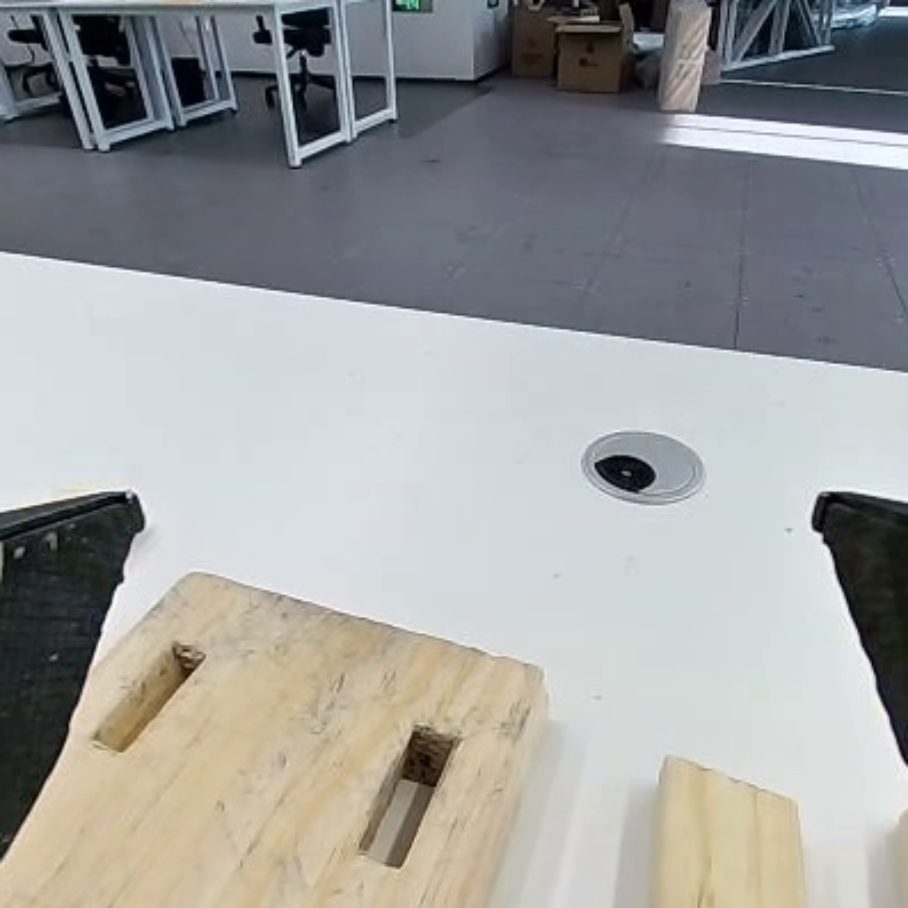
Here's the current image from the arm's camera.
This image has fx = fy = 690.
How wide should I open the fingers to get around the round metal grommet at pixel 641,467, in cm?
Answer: 5.7
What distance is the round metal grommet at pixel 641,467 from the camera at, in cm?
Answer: 33.7
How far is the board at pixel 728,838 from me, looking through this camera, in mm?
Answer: 179
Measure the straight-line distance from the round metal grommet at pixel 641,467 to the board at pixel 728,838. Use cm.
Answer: 18.6
